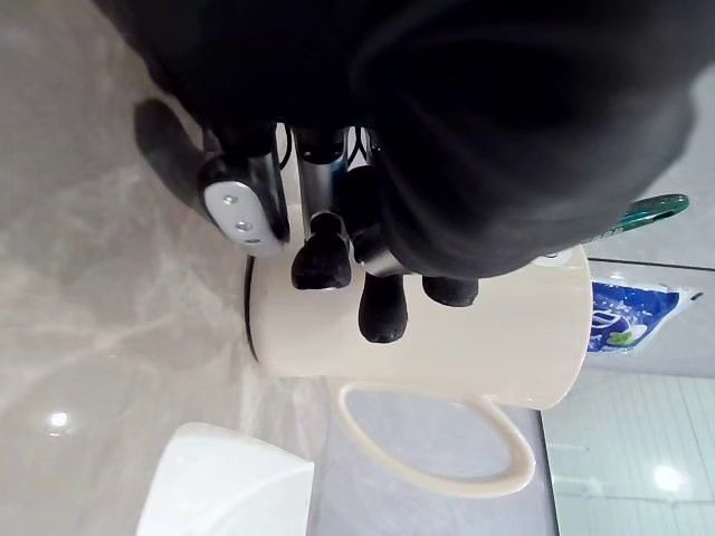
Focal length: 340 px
Is the surface at (159, 266) farther from the camera than the surface at (85, 106), or is it the other way around? Answer in a sentence.
Answer: Between the surface at (159, 266) and the surface at (85, 106), the more distant from the lens is the surface at (159, 266).
Guess how far the surface at (387, 162) is from the lens. Answer in a sentence.
Answer: Looking through the camera, the surface at (387, 162) is about 6.7 cm away.
Measured from the camera, is the surface at (151, 293) farther than the surface at (34, 479)? Yes or no?
Answer: Yes
The surface at (517, 176) closer than the surface at (482, 266)? Yes or no?
Answer: Yes
